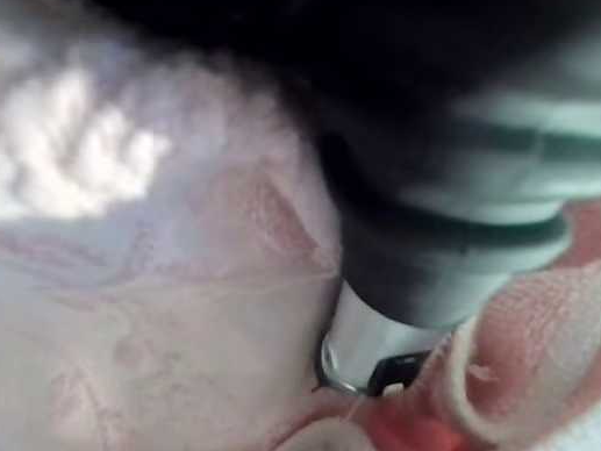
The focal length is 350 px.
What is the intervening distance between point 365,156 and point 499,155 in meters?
0.04

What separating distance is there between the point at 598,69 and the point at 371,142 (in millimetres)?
51

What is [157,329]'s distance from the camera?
133 mm

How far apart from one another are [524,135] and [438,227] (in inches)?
1.76

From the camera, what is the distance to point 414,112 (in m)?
0.09

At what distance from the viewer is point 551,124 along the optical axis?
87 millimetres

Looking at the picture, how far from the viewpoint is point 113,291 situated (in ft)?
0.40

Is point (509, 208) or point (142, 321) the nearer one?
point (509, 208)

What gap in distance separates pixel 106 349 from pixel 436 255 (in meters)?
0.14

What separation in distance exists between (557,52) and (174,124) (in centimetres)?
9.6

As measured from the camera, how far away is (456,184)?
0.296 feet

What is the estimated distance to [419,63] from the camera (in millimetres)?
77

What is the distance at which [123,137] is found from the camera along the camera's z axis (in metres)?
0.09

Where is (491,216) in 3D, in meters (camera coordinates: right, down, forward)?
(0.043, -0.002, 0.078)

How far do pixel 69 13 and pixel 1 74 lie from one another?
3.1 cm

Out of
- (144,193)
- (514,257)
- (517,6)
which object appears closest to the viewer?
(517,6)

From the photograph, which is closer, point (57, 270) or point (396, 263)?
point (396, 263)

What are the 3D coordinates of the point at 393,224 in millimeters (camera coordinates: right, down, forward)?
(18, 0, 66)

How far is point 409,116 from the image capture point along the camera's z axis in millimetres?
82

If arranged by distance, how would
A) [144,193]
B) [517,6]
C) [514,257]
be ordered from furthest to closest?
[144,193] > [514,257] > [517,6]

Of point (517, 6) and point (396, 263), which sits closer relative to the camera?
point (517, 6)

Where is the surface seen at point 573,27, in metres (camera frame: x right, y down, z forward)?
(0.049, -0.035, 0.061)

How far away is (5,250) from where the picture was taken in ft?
0.38
